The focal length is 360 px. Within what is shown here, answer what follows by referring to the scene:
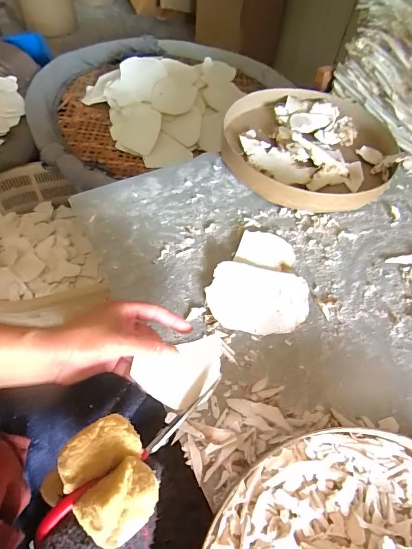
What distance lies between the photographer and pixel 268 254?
19.45 inches

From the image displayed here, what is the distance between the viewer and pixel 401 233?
1.783 ft

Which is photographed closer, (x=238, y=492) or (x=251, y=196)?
(x=238, y=492)

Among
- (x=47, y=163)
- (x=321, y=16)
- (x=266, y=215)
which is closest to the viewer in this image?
(x=266, y=215)

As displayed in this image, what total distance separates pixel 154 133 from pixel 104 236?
60.8cm

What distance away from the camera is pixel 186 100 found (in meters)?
1.022

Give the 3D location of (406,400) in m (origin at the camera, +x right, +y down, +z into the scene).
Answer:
(0.228, 0.144, 0.406)

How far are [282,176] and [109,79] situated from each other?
2.701ft

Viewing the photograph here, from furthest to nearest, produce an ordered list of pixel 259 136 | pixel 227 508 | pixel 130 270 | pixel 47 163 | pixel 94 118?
pixel 94 118
pixel 47 163
pixel 259 136
pixel 130 270
pixel 227 508

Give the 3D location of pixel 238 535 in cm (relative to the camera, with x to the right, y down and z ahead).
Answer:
(2.8, 22.2, 30.3)

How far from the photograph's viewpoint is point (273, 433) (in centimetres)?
36.9

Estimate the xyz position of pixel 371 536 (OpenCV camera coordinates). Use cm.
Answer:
(14.7, 23.3, 31.7)

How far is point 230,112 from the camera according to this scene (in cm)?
62.4

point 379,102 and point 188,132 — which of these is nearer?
point 379,102

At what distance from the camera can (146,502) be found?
0.252 metres

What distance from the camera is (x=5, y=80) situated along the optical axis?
3.903 ft

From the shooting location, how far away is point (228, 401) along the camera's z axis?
0.392 meters

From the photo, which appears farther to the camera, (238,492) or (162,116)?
(162,116)

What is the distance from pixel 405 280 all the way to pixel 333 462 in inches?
10.83

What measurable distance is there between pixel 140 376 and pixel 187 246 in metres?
0.220

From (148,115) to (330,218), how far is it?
2.285 ft

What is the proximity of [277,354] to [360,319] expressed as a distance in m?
0.123

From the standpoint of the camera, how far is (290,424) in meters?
0.376
